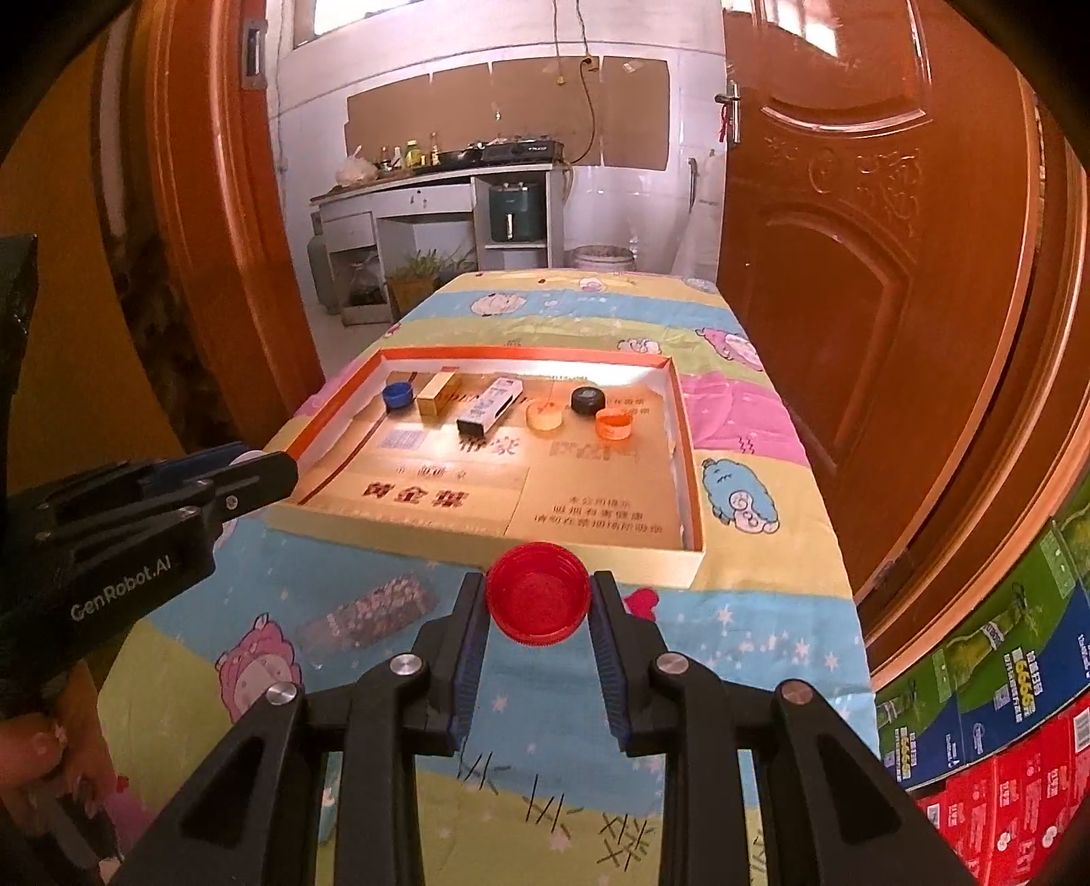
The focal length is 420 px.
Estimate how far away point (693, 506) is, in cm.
23.7
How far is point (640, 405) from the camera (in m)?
0.355
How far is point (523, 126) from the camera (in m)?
1.580
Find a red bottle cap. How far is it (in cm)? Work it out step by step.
Location: (537, 591)
Edge pixels: (538, 542), (538, 646)
Size in pixels = 646 - 542 = 104 px
Physical size ≈ 2.9 cm
Depth = focal length · physical size / size in pixels = 420 · 2.9 / 104 = 11.7 cm
